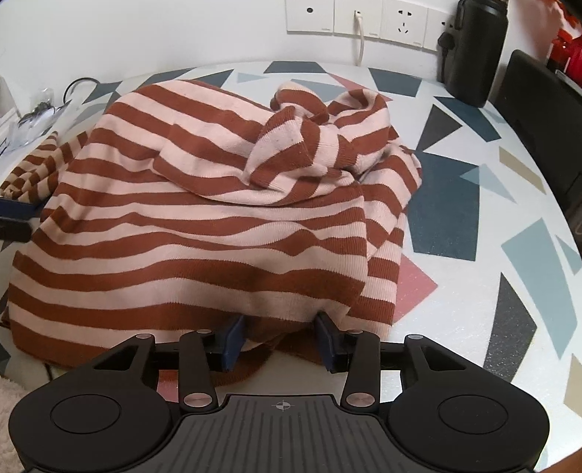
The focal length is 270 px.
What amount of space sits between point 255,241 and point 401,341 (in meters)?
0.112

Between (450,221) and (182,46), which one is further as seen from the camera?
(182,46)

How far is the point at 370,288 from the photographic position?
6.49 inches

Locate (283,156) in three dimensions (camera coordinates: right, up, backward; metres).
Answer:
(-0.005, 0.056, -0.187)

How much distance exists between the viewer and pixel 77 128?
0.379 metres

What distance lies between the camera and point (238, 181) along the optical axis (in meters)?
0.193

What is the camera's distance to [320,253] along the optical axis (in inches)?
6.05

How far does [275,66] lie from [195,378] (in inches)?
20.48

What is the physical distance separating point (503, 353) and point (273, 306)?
0.582ft

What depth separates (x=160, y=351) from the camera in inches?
3.06

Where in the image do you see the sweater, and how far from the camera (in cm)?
(204, 232), 17.1 cm

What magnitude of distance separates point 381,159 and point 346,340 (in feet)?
0.592

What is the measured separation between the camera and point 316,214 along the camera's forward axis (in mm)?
185

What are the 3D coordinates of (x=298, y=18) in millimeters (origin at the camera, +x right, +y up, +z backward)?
(18, 407, -395)

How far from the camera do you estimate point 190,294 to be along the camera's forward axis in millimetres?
138

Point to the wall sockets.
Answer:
(359, 14)

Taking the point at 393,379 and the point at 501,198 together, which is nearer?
the point at 393,379

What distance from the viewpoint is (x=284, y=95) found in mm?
212

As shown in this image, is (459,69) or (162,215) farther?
(459,69)

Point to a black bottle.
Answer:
(477,47)
